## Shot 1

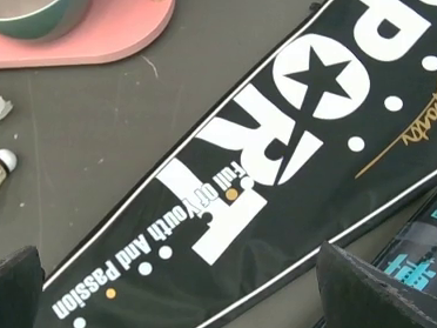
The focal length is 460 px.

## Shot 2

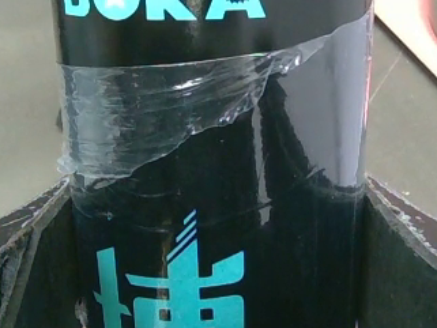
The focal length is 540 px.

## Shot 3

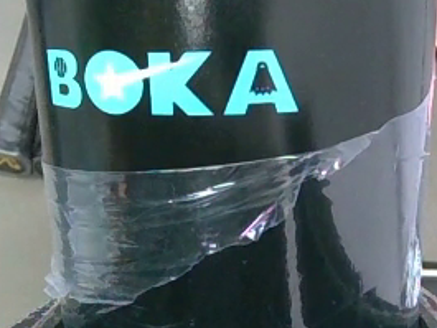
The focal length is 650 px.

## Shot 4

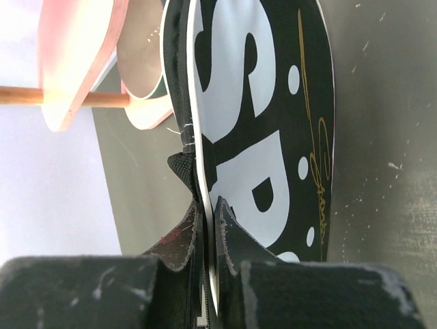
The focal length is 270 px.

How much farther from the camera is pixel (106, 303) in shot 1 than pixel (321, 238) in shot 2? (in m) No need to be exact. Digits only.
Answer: 0.31
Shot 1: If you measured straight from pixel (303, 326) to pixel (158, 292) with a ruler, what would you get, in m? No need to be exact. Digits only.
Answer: 0.14
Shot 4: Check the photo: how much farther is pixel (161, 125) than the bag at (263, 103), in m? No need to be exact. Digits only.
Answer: 0.37
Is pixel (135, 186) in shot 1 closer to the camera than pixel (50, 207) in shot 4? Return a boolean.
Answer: true
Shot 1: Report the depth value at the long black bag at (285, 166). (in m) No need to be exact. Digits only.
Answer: 0.47
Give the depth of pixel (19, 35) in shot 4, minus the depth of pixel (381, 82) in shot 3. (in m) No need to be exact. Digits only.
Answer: 0.48
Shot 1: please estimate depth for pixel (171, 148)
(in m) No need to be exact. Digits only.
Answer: 0.47
